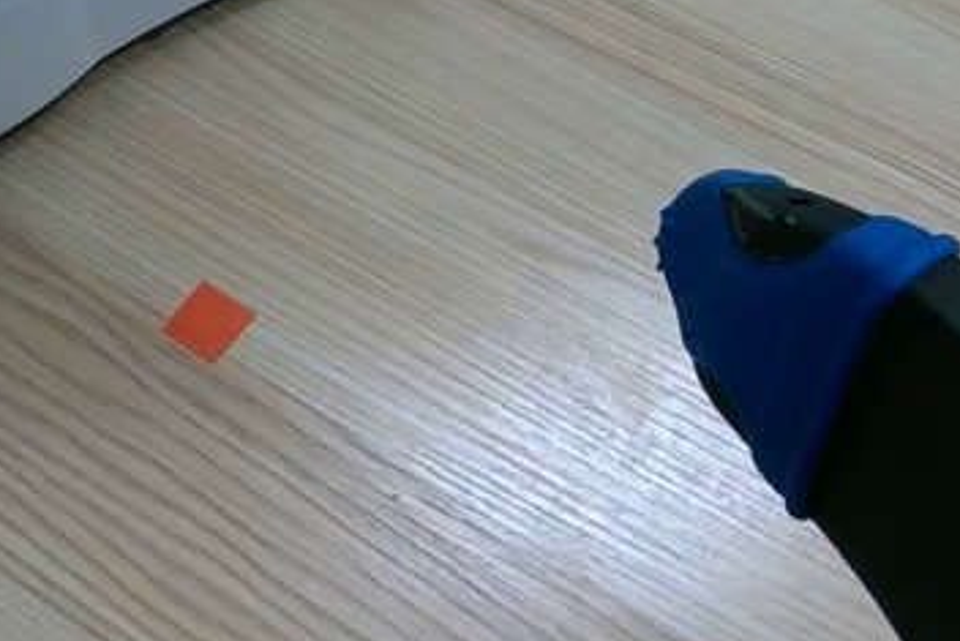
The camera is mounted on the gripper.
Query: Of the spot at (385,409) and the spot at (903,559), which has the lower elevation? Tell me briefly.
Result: The spot at (385,409) is lower.
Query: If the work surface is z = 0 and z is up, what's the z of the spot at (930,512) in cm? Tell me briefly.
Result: Its height is 20 centimetres.
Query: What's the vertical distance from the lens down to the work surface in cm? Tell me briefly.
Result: The camera is at 28 centimetres.
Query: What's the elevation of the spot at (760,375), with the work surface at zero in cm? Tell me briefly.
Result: Its height is 19 centimetres.
